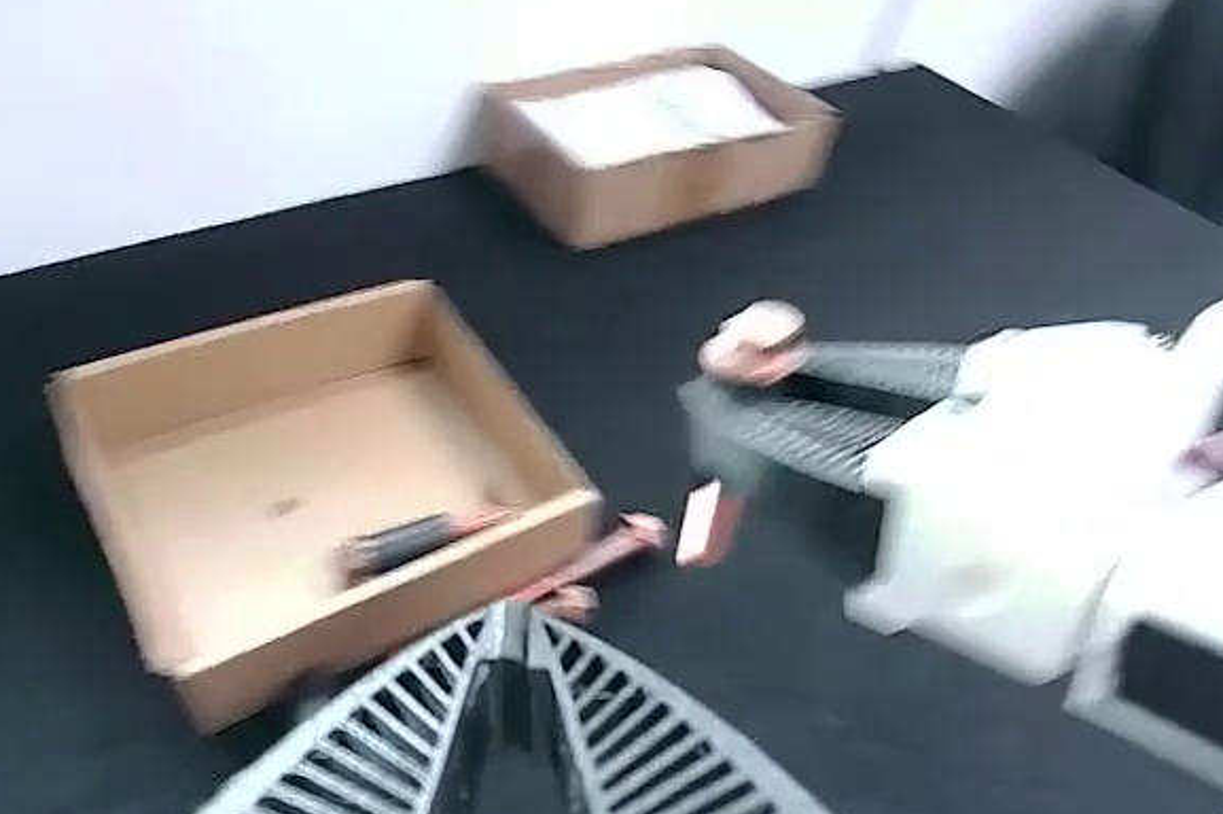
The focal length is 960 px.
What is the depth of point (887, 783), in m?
0.342
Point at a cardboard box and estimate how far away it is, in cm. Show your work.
Location: (234, 450)
Endpoints: (110, 564), (506, 381)
Size in the image = √((506 - 110)² + (564 - 381)²) = 436 px
True size ≈ 16.2 cm
Distance from the camera = focal length · true size / size in the image = 960 · 16.2 / 436 = 35.7 cm
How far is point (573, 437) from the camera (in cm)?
43.7
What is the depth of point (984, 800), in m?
0.345
